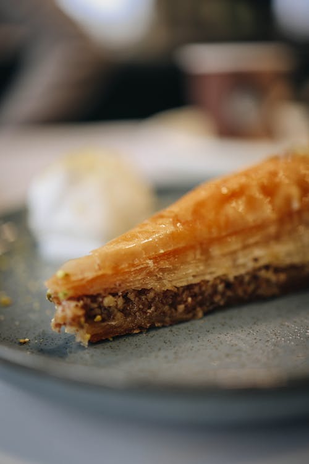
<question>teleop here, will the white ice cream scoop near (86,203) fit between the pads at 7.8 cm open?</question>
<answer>yes</answer>
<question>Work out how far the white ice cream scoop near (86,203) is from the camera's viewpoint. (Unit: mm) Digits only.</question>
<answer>292</answer>
